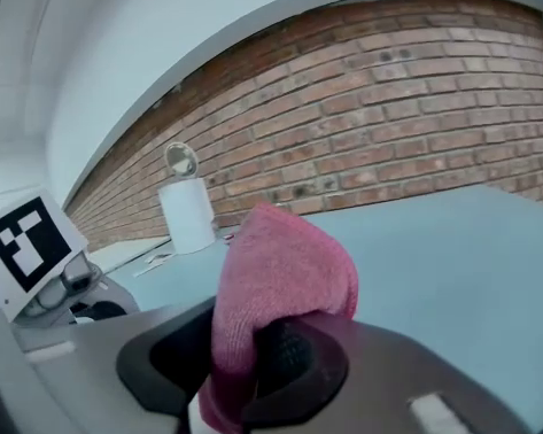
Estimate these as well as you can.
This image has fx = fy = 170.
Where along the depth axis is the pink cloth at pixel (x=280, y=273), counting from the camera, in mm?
Roughly 88 mm.
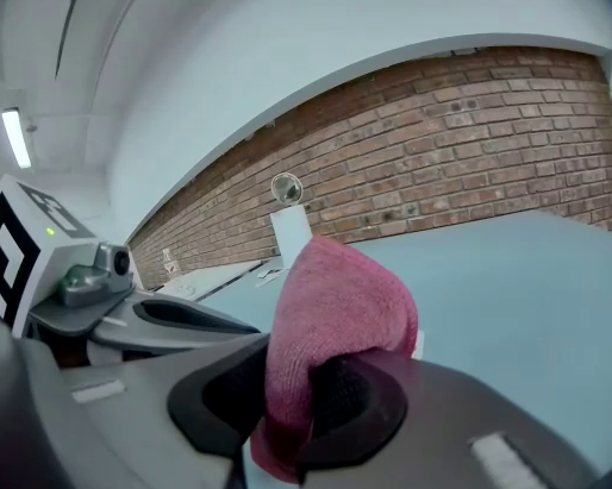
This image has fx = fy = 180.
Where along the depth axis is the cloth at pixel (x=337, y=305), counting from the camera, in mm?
Roughly 90 mm.
